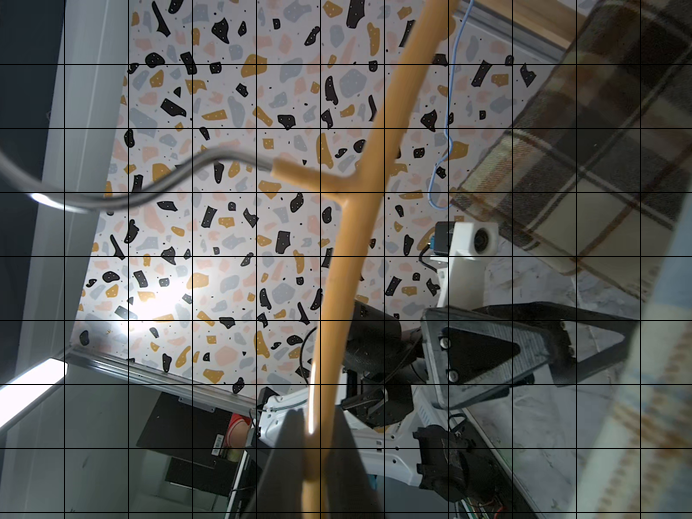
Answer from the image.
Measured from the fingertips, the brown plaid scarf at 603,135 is 0.416 m away.
